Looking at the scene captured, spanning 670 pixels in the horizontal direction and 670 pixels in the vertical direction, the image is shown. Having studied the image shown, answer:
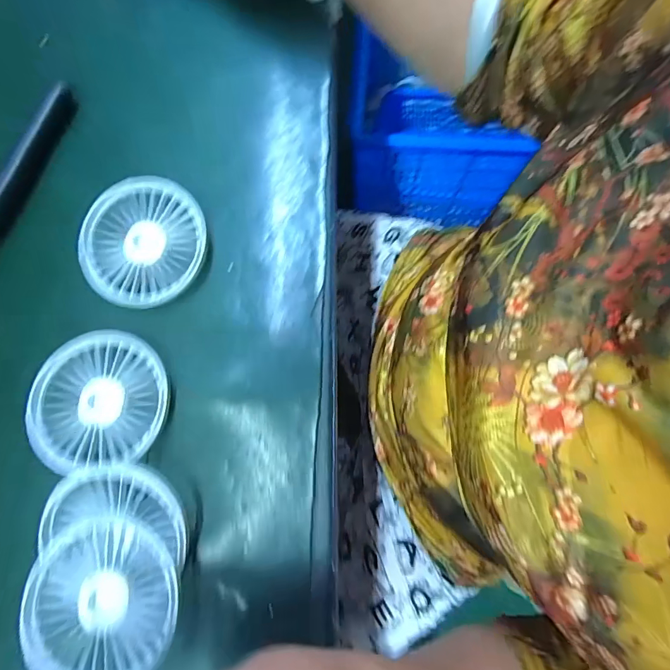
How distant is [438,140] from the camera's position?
2.226 ft

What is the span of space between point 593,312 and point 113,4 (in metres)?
0.450

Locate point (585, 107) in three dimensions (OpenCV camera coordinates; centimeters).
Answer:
(14.2, -12.9, 21.9)

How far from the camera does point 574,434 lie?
0.189 meters

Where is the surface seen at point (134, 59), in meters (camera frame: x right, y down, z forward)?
(-0.170, -0.234, 0.328)

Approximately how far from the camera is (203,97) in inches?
12.47

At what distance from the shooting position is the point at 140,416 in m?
0.258

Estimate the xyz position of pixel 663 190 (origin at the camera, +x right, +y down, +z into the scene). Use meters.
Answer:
(0.146, -0.064, 0.172)

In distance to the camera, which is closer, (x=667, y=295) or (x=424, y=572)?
(x=667, y=295)

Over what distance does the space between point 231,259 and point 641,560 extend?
28.6 cm

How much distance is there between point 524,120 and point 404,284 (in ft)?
0.623

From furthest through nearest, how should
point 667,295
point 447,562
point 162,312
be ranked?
point 447,562, point 162,312, point 667,295

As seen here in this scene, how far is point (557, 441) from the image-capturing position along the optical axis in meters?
0.194

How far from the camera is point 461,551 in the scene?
0.379 m

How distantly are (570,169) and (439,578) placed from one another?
15.13 inches

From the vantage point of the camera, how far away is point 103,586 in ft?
0.747

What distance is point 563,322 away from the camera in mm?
202

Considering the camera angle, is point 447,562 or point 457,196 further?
point 457,196

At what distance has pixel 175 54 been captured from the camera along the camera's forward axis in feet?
1.072

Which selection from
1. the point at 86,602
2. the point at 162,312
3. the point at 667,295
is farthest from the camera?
the point at 162,312

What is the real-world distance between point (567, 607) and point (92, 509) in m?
0.262

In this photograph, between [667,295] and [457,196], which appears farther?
[457,196]
